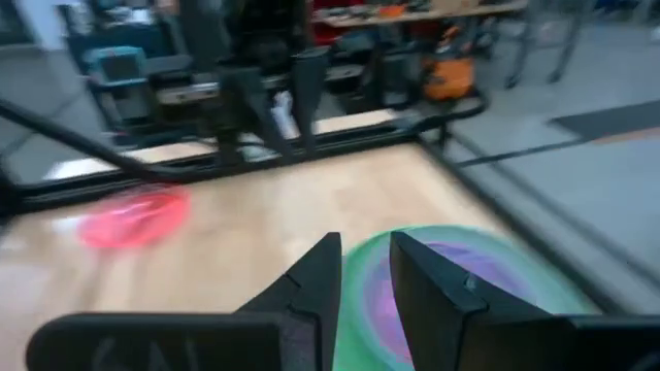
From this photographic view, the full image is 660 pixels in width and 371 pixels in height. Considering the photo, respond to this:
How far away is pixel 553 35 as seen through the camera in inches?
130.01

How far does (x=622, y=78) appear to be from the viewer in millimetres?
3193

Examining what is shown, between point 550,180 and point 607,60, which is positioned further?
point 607,60

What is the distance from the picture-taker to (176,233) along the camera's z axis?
0.487 meters

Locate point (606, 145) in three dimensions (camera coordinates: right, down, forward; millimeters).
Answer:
(1857, -280, 2218)

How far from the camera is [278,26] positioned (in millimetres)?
264

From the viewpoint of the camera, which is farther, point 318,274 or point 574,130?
point 574,130

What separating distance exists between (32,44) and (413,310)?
225.87 inches

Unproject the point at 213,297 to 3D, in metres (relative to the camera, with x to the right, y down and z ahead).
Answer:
(-0.136, 0.128, 0.389)

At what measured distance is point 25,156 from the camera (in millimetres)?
2383

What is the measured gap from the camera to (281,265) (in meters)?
0.424

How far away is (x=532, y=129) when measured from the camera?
247.5cm

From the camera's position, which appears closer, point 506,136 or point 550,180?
point 550,180

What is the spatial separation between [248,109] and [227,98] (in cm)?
1.8

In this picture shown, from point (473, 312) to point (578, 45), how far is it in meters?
5.520

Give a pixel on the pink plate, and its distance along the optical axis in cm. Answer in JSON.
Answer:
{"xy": [135, 218], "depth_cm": 51.4}

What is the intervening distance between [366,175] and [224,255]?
0.271 meters

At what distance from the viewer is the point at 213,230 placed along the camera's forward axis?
0.487 metres
